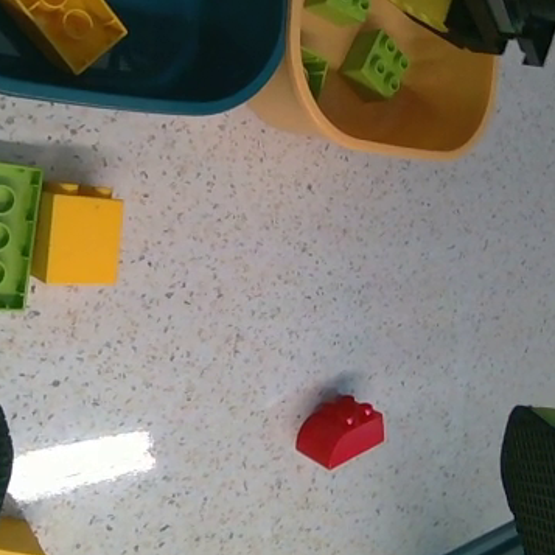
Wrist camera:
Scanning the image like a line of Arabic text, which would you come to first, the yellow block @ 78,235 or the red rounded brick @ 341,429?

the red rounded brick

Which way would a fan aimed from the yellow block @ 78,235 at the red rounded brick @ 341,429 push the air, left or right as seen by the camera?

right

